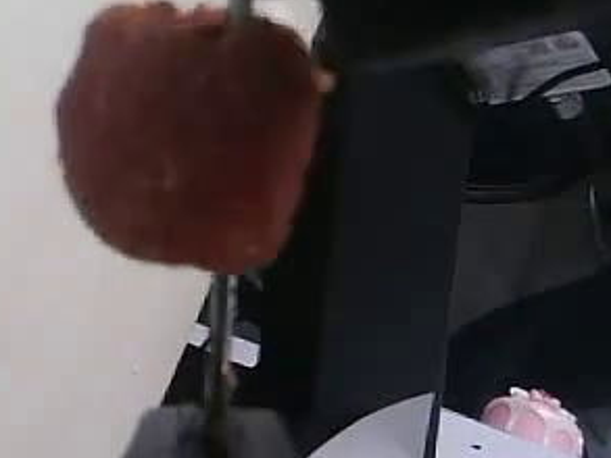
the point at column 518, row 259 behind the point at column 347, row 371 (depth) = 169.9 cm
the point at column 113, row 188 depth (from camera) = 10.0 cm
the point at column 184, row 436 z distance from camera = 10.6 cm
foreground pick, the point at column 343, row 257 vs the point at column 40, row 75 = The point at column 40, row 75
depth reading for the point at column 357, row 121 = 46.1 cm
dist the point at column 113, row 188 to the point at column 343, row 257 = 39.6 cm
